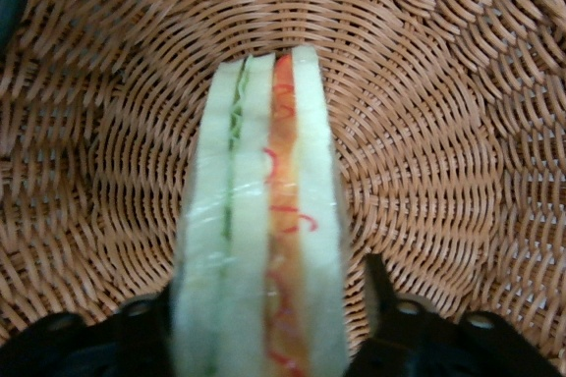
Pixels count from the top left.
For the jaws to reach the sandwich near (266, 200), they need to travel 0.004 metres to the left, 0.042 metres up and 0.036 metres back.
